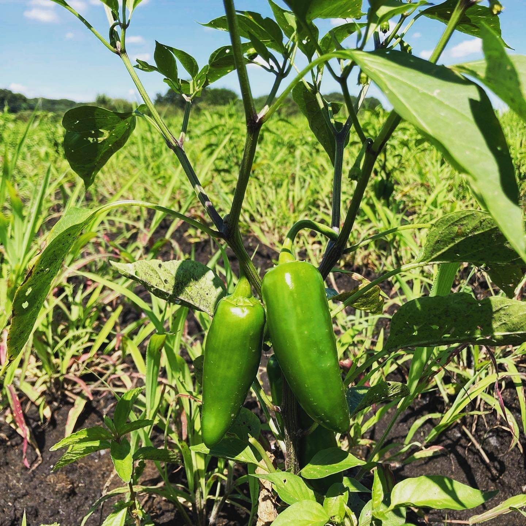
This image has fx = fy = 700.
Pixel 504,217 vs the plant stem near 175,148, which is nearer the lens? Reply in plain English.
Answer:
Pixel 504,217, I think.
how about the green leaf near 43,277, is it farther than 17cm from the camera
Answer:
yes
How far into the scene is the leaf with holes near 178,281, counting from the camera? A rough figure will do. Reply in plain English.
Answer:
The leaf with holes near 178,281 sits about 40cm away.
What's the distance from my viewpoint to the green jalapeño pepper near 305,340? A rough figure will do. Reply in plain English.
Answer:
33cm, roughly.
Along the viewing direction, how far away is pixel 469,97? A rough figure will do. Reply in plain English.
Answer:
That's 26cm.
